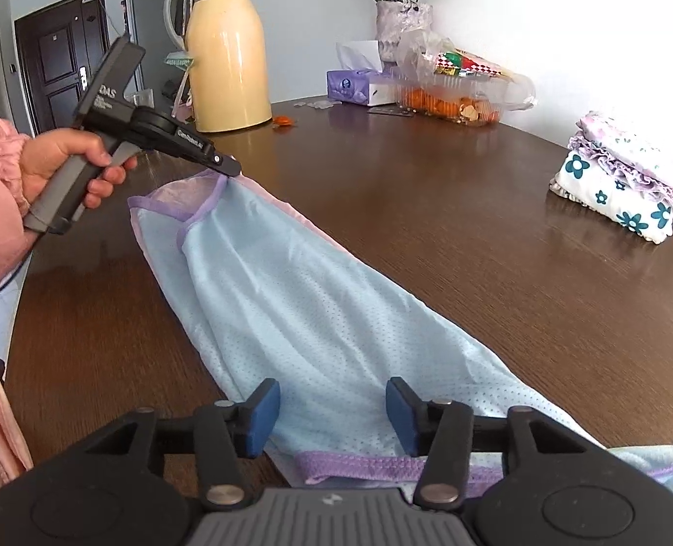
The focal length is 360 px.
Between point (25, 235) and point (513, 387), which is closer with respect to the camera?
point (513, 387)

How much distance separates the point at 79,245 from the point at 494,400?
0.383m

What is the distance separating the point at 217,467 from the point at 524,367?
6.84 inches

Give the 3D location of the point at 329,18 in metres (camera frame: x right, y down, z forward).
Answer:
(-0.020, -0.817, 0.960)

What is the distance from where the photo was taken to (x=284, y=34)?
121.7 cm

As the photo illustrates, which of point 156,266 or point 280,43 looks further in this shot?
point 280,43

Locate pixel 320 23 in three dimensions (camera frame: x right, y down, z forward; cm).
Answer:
(-5.1, -83.4, 100.7)

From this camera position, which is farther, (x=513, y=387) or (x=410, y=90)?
(x=410, y=90)

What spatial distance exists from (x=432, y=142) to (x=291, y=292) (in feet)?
1.241

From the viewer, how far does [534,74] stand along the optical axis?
0.538m

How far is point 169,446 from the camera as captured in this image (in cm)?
7.9

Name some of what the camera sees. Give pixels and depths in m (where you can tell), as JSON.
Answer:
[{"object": "purple hem", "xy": [359, 467], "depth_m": 0.120}, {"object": "cream thermos jug", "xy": [226, 66], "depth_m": 0.517}, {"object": "tissue box", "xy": [359, 86], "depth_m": 0.676}, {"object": "light blue mesh garment", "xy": [314, 320]}, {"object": "flower vase", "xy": [405, 27]}, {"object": "brown table", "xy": [432, 203], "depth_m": 0.333}]

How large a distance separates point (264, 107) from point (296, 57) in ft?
2.618

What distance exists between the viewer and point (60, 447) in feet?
0.454

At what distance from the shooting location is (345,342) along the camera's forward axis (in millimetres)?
186

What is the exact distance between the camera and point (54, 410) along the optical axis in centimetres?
15.7

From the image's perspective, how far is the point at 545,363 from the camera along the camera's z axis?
0.179m

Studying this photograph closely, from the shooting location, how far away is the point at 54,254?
30.1 centimetres
